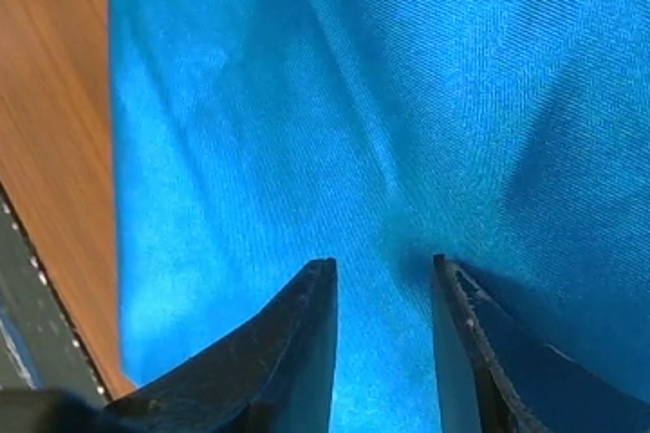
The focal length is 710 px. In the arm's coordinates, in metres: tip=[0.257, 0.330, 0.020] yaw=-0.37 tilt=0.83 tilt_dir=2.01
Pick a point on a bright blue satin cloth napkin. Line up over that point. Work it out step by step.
Bright blue satin cloth napkin: pixel (578, 18)
Where the gripper would land: (408, 259)
Gap right in the image ≈ 0.035 m
Gap up in the image ≈ 0.053 m
Image right, in the arm's axes = (cos(yaw), sin(yaw)) = (cos(-0.37), sin(-0.37)) = (0.932, -0.362)
Image up, in the arm's axes = (-sin(yaw), cos(yaw)) = (0.362, 0.932)
Move = gap right × image right + gap up × image up = 0.035 × (0.932, -0.362) + 0.053 × (0.362, 0.932) = (0.052, 0.037) m
Goal = tip + move = (0.257, 0.330) + (0.052, 0.037) = (0.309, 0.367) m
Length of the move = √(0.052² + 0.037²) = 0.064 m
Lined up before the move (within 0.02 m)? 0.064 ≥ 0.02, so no
